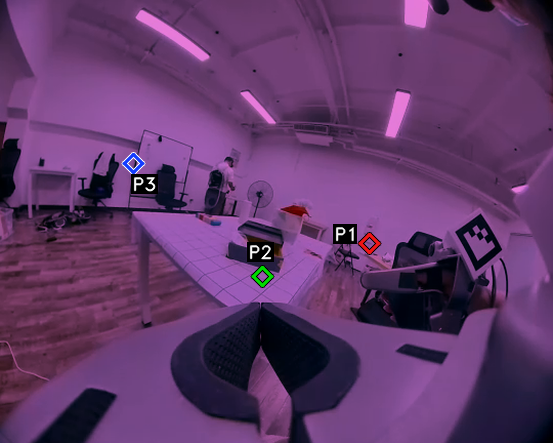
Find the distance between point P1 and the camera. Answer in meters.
3.55
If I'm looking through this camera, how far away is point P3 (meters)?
2.23
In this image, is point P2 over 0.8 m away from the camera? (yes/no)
no
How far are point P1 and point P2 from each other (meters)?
3.89
